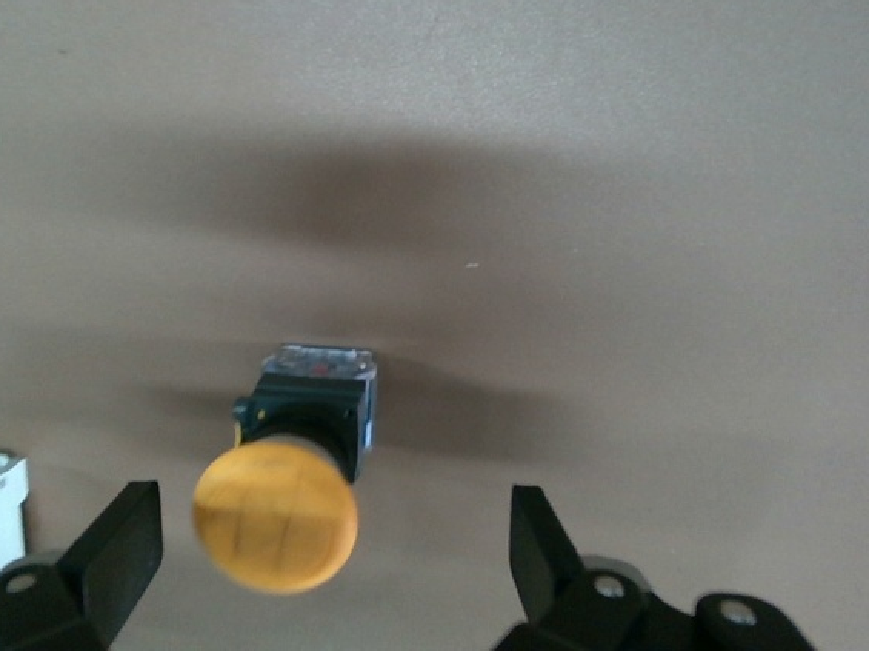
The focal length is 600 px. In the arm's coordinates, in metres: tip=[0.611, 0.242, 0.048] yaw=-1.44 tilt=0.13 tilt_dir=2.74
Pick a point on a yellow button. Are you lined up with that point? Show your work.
Yellow button: at (276, 513)
Going straight down, the gripper lands at: (341, 500)
Offset right in the image ≈ -0.011 m
Offset up in the image ≈ 0.015 m, after correcting for the viewing angle (in raw pixels, the point is below the landing spot)
Image right, in the arm's axes = (cos(yaw), sin(yaw)) = (cos(-1.44), sin(-1.44)) = (0.130, -0.991)
Image up, in the arm's axes = (-sin(yaw), cos(yaw)) = (0.991, 0.130)
Move = offset right · image right + offset up · image up = -0.011 · (0.130, -0.991) + 0.015 · (0.991, 0.130) = (0.013, 0.013) m
Target = tip + move = (0.611, 0.242) + (0.013, 0.013) = (0.624, 0.255) m
Distance to move = √(0.013² + 0.013²) = 0.018 m
Lined up (within 0.02 m)? 0.018 < 0.02, so yes
